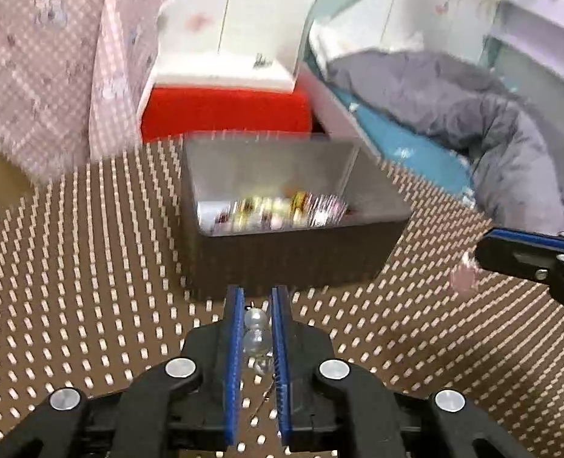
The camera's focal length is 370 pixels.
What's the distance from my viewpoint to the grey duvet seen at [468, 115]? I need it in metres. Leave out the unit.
1.073
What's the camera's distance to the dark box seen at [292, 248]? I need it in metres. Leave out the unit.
0.221
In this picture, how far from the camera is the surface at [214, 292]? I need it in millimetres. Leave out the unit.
231
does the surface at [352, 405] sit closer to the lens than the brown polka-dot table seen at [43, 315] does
yes
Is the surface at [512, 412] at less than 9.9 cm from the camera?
no
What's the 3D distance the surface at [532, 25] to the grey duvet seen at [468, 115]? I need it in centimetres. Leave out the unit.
109.3
